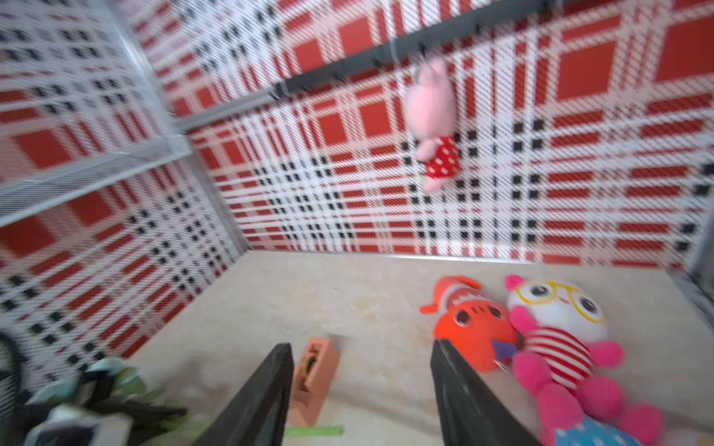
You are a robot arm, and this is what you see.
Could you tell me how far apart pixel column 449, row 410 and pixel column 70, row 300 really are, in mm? Around 893 mm.
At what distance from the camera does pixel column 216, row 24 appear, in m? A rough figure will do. Around 0.57 m.
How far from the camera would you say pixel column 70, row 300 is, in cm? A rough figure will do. Around 60 cm.
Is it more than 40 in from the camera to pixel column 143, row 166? No.
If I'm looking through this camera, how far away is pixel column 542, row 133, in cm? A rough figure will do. Around 46 cm.
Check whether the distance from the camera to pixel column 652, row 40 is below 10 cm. No.
